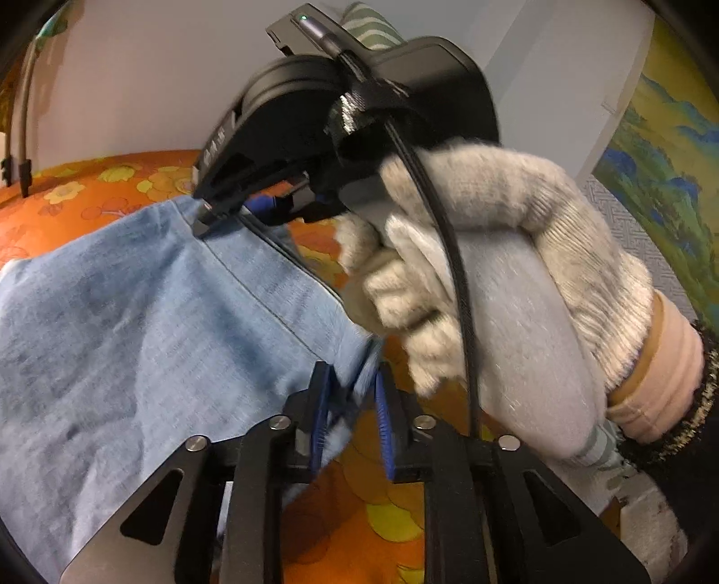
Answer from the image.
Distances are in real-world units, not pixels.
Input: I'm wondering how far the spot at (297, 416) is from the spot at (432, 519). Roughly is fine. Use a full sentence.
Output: The spot at (432, 519) and the spot at (297, 416) sit about 5 centimetres from each other.
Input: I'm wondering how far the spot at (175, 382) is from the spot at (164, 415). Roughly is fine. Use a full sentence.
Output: The spot at (164, 415) and the spot at (175, 382) sit about 2 centimetres from each other.
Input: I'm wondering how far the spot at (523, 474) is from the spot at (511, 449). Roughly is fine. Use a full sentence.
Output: The spot at (511, 449) and the spot at (523, 474) sit about 1 centimetre from each other.
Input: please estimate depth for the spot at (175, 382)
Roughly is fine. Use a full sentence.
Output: The spot at (175, 382) has a depth from the camera of 14 centimetres.
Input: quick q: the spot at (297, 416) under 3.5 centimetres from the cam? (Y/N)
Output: N
